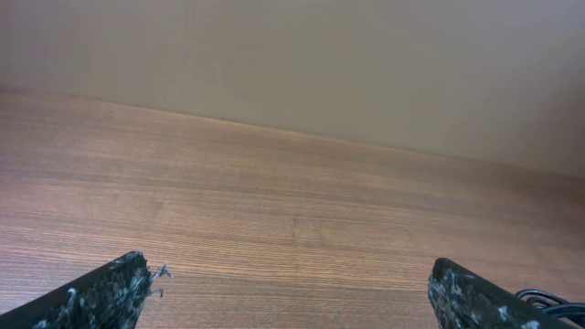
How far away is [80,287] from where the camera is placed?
6.7 centimetres

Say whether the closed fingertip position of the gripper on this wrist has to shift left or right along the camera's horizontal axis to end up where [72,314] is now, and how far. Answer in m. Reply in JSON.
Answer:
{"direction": "left", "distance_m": 0.047}

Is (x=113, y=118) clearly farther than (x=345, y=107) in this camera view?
No

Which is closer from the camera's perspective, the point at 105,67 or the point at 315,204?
the point at 315,204

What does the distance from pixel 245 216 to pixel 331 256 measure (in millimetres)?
115

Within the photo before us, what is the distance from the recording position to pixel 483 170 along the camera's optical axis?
676 mm

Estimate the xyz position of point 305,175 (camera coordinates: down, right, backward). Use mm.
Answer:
(17, 21, -485)

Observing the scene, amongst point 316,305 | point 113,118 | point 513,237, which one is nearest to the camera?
point 316,305

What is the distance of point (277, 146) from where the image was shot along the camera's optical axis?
1.822 ft

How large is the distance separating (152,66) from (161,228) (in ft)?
1.170

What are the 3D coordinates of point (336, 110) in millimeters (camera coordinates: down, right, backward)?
(-116, 92, -623)

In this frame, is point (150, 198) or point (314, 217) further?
point (314, 217)

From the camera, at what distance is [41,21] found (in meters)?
0.493

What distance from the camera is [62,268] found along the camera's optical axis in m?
0.261

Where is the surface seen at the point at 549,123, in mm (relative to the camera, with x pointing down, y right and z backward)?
(-96, 596, -680)

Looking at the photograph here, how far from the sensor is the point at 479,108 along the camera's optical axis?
0.646 metres

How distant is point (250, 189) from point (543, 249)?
17.92 inches

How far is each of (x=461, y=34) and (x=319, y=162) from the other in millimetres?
367

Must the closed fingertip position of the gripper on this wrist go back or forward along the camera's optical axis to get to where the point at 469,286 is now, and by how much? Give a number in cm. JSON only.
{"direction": "back", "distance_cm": 1.9}

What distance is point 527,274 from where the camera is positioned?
0.391m

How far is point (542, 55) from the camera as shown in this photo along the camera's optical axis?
593mm

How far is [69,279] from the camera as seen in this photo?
25.4 centimetres

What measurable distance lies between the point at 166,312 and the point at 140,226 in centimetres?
11.1

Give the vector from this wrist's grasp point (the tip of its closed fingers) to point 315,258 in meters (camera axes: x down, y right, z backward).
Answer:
(0.072, 0.027, -0.242)

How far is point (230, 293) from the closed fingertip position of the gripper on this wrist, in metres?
0.207

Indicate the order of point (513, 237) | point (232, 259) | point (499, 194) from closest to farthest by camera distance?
point (232, 259) → point (513, 237) → point (499, 194)

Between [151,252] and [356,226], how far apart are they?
0.253 metres
